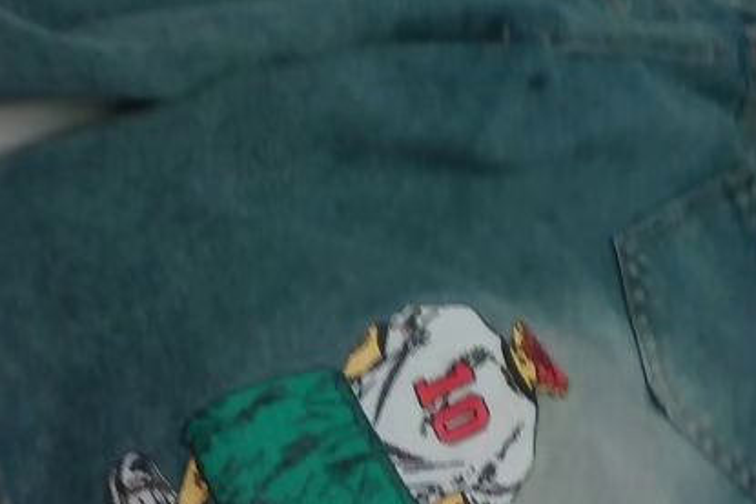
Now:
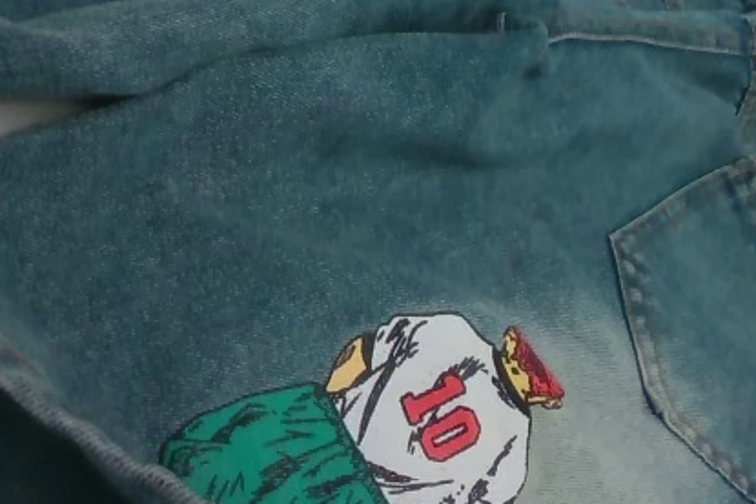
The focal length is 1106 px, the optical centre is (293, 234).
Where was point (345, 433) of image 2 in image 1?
[361, 415]
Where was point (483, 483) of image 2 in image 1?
[493, 466]
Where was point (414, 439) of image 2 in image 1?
[427, 422]
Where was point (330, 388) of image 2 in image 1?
[347, 372]
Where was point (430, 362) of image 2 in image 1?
[442, 351]
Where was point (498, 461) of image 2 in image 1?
[506, 446]
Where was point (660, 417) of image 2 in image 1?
[662, 411]
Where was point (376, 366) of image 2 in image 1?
[390, 353]
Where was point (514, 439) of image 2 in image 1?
[522, 426]
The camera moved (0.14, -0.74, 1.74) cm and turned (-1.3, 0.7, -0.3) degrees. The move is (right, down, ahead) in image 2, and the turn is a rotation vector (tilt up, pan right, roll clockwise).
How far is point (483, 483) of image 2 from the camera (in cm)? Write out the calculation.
Match in image 1: (493, 466)
Lens distortion: small
Without the rotation = (493, 466) rotated by (1.3, -0.7, 0.3) degrees = (477, 440)
Disparity in y = 440 - 483 = -43 px
Pixels from centre = 440 - 234 = 206 px
Depth = (focal length · move down - pixels from centre · move ahead) / disparity = (1106 · (-0.74) - 206 · 1.74) / (-43) = (-818.44 - 358.44) / (-43) = -1176.88 / (-43) = 27.4 cm
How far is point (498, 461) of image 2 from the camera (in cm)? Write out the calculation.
Match in image 1: (506, 446)
Lens distortion: small
Without the rotation = (506, 446) rotated by (1.3, -0.7, 0.3) degrees = (490, 421)
Disparity in y = 421 - 461 = -40 px
Pixels from centre = 421 - 234 = 187 px
Depth = (focal length · move down - pixels from centre · move ahead) / disparity = (1106 · (-0.74) - 187 · 1.74) / (-40) = (-818.44 - 325.38) / (-40) = -1143.82 / (-40) = 28.6 cm
